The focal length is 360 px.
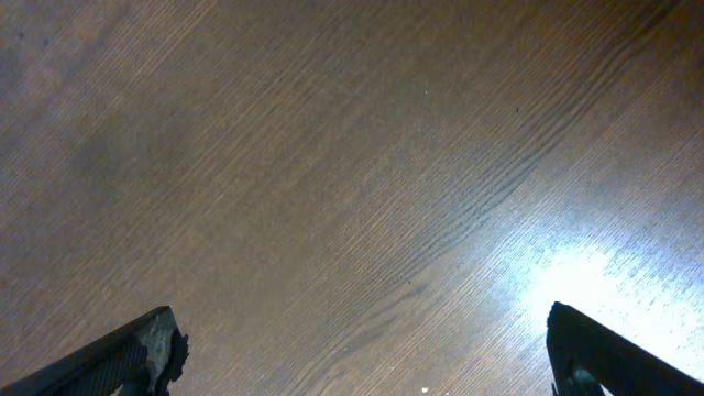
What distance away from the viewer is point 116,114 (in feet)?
0.92

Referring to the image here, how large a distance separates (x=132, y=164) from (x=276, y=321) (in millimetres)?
169

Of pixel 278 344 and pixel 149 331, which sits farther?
pixel 278 344

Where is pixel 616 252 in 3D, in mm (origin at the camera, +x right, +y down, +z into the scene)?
(225, 47, 296)

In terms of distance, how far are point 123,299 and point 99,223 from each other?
0.207 feet

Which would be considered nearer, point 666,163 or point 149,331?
point 149,331

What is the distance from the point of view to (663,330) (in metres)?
0.30

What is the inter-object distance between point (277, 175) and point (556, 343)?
233 mm

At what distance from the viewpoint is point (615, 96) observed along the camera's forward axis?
0.29 m

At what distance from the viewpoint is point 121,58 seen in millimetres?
280

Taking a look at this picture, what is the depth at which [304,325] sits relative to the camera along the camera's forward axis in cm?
28.7

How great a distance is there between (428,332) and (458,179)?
0.417 feet

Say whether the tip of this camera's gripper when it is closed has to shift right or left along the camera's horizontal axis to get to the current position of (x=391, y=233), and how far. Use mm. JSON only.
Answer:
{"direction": "right", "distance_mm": 34}

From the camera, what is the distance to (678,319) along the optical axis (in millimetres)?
299

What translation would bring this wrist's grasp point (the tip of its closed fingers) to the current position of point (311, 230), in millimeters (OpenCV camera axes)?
(-29, -8, 191)

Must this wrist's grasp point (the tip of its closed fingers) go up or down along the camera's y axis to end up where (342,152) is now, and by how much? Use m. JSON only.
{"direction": "up", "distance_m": 0.070}

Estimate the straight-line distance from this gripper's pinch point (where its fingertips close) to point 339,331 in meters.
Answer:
0.21

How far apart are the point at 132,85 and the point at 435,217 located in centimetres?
26.3

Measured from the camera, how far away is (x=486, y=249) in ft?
0.96

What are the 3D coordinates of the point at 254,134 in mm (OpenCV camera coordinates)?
(-75, -49, 284)

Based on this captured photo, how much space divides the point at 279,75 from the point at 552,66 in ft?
0.73

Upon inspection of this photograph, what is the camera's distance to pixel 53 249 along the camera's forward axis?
27.9 cm

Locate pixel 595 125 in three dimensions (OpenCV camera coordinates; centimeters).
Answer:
(20.6, -5.9, 29.5)

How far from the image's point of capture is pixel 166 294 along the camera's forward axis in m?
0.28
